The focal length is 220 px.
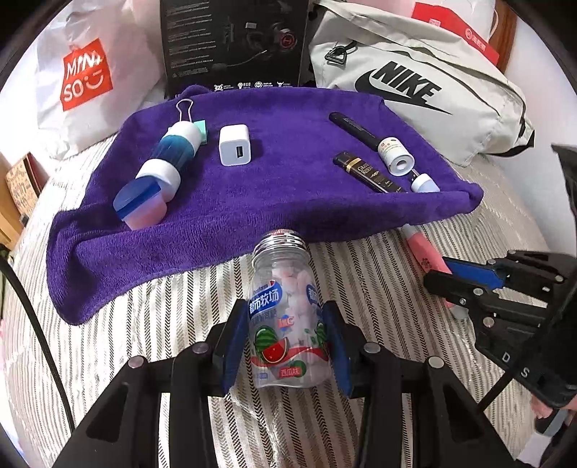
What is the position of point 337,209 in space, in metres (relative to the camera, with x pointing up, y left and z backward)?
(0.023, -0.030, -0.125)

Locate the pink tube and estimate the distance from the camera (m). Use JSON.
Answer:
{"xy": [426, 257], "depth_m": 0.144}

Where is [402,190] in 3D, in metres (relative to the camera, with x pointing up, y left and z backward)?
(0.053, -0.103, -0.171)

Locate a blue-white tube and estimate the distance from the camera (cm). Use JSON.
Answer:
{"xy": [173, 155], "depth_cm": 14.4}

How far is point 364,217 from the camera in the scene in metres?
0.14

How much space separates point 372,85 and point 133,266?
0.35 meters

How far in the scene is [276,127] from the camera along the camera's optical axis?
22.3 centimetres

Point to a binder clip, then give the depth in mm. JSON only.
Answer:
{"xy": [186, 108], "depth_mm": 196}

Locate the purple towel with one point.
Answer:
(274, 202)

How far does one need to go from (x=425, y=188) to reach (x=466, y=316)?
0.12 meters

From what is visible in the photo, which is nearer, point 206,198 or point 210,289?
point 210,289

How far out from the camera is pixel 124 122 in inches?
6.96

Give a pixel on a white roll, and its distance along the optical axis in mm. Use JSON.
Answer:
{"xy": [395, 155], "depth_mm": 178}

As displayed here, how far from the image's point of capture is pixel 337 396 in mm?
102

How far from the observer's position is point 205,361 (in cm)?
7.1

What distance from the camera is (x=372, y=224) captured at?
144 mm

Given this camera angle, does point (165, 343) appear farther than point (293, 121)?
No

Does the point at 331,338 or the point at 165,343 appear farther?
the point at 165,343

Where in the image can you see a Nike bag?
(415, 79)

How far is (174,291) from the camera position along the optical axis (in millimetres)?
127

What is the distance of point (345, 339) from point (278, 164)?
15.7 centimetres

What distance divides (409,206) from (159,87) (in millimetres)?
375

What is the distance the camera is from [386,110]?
0.23 meters
